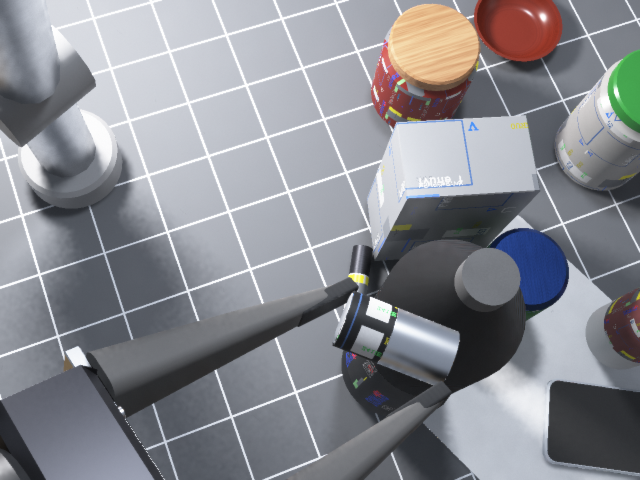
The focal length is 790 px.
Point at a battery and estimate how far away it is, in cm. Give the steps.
Position in the image: (396, 339)
Opposite edges: (341, 317), (453, 361)
Size in the image = √((453 - 341)² + (361 - 317)²) = 120 px
Physical size ≈ 5.1 cm
Depth = focal length · physical size / size in the image = 790 · 5.1 / 120 = 33.6 cm
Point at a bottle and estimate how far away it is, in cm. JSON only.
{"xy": [451, 305], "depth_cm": 41.9}
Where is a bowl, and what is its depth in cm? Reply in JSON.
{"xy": [518, 27], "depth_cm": 80.4}
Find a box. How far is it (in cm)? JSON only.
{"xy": [450, 182], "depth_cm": 57.0}
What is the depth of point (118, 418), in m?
0.257
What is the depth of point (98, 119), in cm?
70.7
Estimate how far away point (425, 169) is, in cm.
57.2
